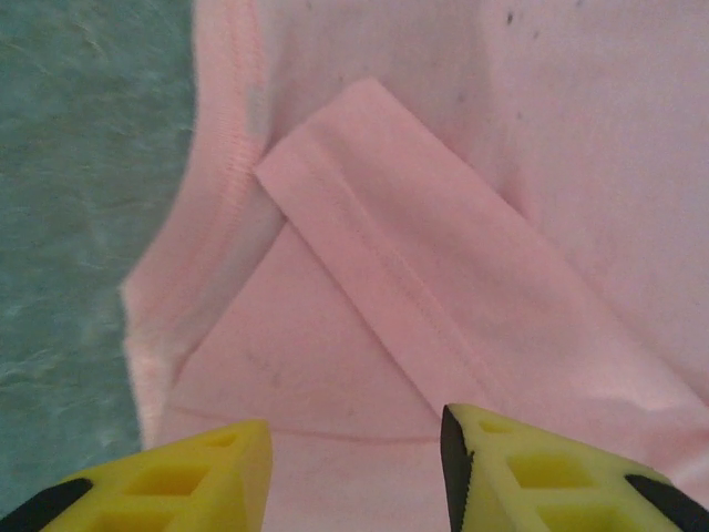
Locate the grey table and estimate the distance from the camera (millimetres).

x=78, y=166, 156 mm

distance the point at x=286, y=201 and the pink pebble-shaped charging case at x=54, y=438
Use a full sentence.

I don't see a pink pebble-shaped charging case.

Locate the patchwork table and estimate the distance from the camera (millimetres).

The camera can't see the patchwork table from here.

